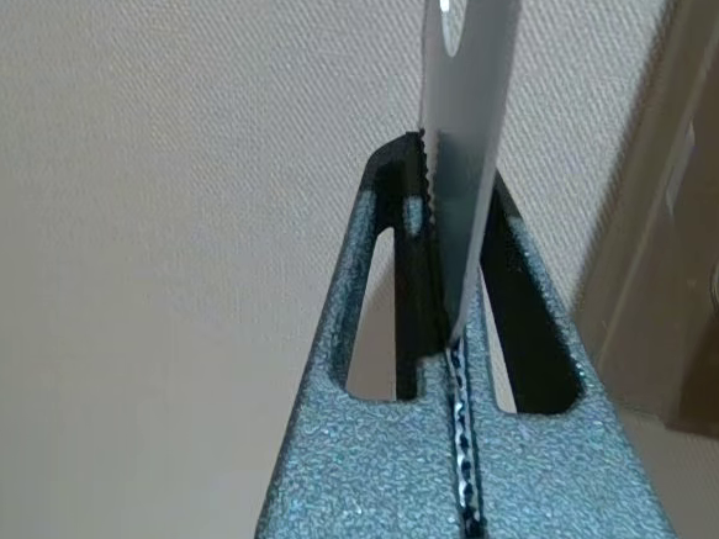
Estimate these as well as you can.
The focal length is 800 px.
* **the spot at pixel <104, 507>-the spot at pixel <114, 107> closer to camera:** the spot at pixel <114, 107>
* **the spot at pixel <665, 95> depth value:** 15.3 cm
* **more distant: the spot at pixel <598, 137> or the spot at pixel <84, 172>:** the spot at pixel <84, 172>
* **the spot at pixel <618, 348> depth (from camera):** 18.3 cm
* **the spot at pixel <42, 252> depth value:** 22.4 cm
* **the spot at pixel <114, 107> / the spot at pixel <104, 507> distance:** 17.0 cm
